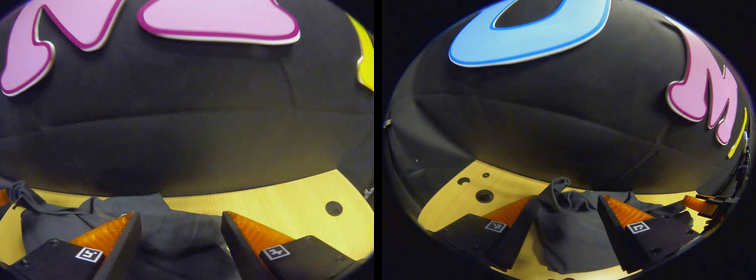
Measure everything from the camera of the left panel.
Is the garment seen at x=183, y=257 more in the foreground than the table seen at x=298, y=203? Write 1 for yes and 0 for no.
1
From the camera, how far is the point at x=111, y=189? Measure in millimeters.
The camera is 296 mm from the point at x=111, y=189.
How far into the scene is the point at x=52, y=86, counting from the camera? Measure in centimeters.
12.9 cm from the camera.
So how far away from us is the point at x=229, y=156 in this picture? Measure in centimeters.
Maybe 24.3 cm.
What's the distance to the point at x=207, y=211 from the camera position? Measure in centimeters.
Looks like 30.6 cm.
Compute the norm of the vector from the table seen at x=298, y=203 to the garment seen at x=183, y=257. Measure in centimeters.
Looks like 28.1 cm.
